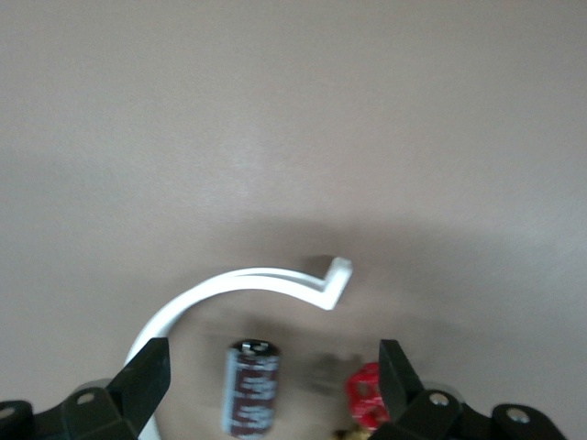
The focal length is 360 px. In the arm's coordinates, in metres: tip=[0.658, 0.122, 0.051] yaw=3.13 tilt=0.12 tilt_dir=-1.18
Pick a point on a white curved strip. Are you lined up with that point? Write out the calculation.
White curved strip: pixel (321, 292)
Spot straight below the gripper: (284, 325)
Offset right in the picture: about 0.024 m
Offset up in the picture: about 0.025 m
Picture right, in the arm's axes = (cos(yaw), sin(yaw)) = (cos(3.13), sin(3.13)) = (-1.000, 0.012)
Picture up, in the arm's axes = (-sin(yaw), cos(yaw)) = (-0.012, -1.000)
Move = offset right * picture right + offset up * picture up = 0.024 * (-1.000, 0.012) + 0.025 * (-0.012, -1.000) = (-0.024, -0.025) m
Target = tip + move = (0.658, 0.122) + (-0.024, -0.025) = (0.634, 0.097) m
Length of the move = sqrt((-0.024)^2 + (-0.025)^2) = 0.035 m
Lined up (within 0.02 m)? 0.035 >= 0.02, so no
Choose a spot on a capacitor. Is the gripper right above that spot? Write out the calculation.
Capacitor: pixel (251, 357)
Spot straight below the gripper: (284, 325)
Offset right in the picture: about -0.016 m
Offset up in the picture: about -0.011 m
Picture right, in the arm's axes = (cos(yaw), sin(yaw)) = (cos(3.13), sin(3.13)) = (-1.000, 0.012)
Picture up, in the arm's axes = (-sin(yaw), cos(yaw)) = (-0.012, -1.000)
Move = offset right * picture right + offset up * picture up = -0.016 * (-1.000, 0.012) + (-0.011) * (-0.012, -1.000) = (0.016, 0.011) m
Target = tip + move = (0.658, 0.122) + (0.016, 0.011) = (0.674, 0.133) m
Length of the move = sqrt(0.016^2 + 0.011^2) = 0.019 m
Lined up (within 0.02 m)? 0.019 < 0.02, so yes
